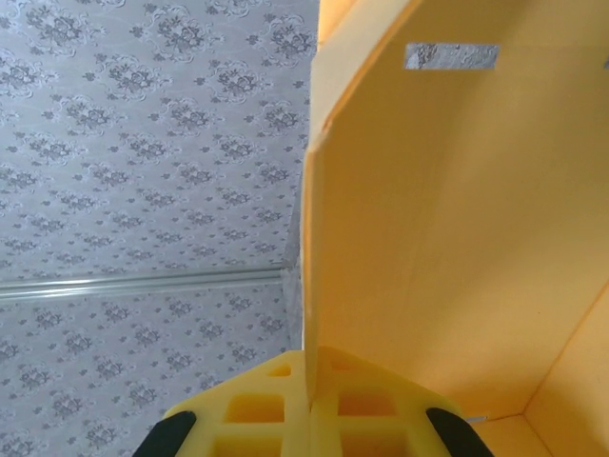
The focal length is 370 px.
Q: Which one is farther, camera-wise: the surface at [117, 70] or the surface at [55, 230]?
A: The surface at [55, 230]
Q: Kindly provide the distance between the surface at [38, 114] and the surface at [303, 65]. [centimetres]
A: Approx. 34.8cm
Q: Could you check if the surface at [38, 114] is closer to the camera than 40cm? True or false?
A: False
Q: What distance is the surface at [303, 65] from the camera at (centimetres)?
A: Approx. 48.0cm
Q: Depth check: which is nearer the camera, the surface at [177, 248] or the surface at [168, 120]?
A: The surface at [168, 120]
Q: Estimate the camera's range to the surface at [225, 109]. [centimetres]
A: Approx. 51.7cm
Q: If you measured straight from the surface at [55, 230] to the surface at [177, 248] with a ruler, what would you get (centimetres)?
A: Approx. 21.6cm
